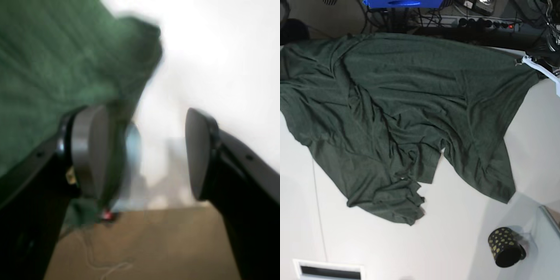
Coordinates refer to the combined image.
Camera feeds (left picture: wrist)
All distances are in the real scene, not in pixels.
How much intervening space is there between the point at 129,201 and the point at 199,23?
5.96 inches

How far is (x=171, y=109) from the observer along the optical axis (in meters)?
0.167

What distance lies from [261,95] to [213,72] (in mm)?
40

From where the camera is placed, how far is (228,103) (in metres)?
0.162

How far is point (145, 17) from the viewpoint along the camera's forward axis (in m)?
0.153

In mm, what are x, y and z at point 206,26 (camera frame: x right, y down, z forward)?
(48, -81, 152)

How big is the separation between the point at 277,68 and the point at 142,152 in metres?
0.118

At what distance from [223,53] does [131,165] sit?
0.112m

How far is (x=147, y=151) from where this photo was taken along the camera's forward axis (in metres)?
0.176

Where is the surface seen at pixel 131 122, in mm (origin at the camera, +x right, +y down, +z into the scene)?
(-7, -14, 173)

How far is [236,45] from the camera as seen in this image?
0.152 meters

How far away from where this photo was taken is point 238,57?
154 millimetres

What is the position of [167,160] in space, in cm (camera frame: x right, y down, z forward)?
(2.3, 1.7, 17.7)

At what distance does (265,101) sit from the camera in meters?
0.158

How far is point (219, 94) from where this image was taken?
0.528 feet

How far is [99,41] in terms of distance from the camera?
145 mm

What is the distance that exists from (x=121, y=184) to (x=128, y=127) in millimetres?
50
